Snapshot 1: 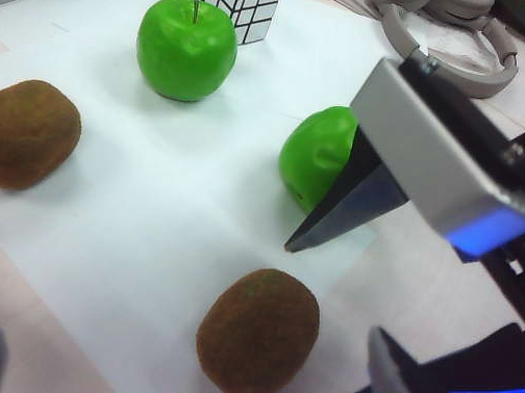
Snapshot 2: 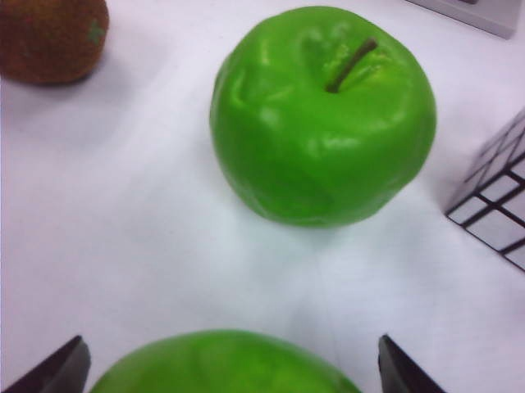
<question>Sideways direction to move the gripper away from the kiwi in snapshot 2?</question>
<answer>Right.</answer>
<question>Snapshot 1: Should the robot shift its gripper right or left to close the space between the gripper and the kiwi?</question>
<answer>Left.</answer>
